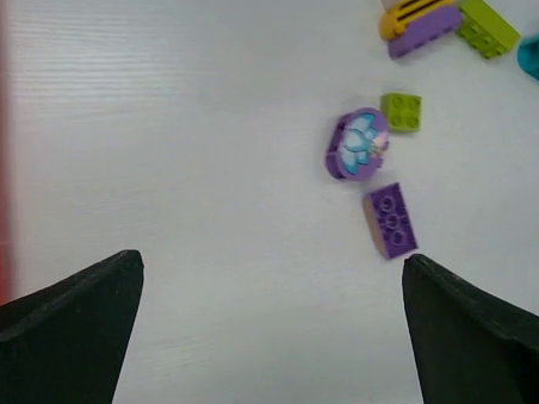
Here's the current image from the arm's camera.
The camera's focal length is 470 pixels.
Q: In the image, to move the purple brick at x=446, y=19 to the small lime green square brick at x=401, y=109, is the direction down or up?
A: down
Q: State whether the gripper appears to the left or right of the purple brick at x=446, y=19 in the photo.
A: left
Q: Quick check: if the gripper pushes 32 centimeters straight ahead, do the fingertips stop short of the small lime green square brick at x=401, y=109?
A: no
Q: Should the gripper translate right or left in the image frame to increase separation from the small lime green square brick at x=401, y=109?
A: left
